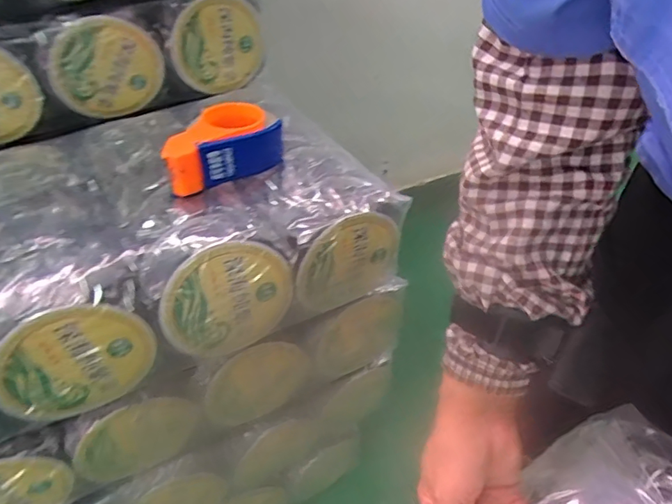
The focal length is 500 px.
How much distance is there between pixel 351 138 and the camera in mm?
1487

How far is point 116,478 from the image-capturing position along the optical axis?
68.2 cm

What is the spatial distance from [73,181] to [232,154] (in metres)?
0.241

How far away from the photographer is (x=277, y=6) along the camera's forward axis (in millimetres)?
923

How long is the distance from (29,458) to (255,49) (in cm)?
69.5

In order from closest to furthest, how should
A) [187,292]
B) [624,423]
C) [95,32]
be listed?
[624,423], [187,292], [95,32]

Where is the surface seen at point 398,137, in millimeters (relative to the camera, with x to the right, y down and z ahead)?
(212, -388, 1689)

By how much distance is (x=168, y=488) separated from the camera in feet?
2.419

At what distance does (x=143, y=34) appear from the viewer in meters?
0.747

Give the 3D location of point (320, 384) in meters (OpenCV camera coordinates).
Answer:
(-0.025, 0.213, 0.798)

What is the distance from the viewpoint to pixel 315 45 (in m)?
1.143

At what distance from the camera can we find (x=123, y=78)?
2.555 feet

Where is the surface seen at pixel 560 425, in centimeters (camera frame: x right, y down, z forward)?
(26.7, 20.6, 59.0)

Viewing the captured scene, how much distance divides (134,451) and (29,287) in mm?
280

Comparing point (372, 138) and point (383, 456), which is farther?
point (372, 138)

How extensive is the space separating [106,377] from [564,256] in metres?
0.480

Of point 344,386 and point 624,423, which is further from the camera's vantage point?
point 344,386

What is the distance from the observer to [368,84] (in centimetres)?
144.4

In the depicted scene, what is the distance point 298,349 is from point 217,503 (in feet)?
1.070

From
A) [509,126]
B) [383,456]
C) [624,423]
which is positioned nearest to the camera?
[509,126]

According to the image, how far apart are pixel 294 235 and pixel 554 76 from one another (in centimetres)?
36.6

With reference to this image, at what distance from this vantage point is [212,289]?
0.561m

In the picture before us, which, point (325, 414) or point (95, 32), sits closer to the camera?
point (95, 32)
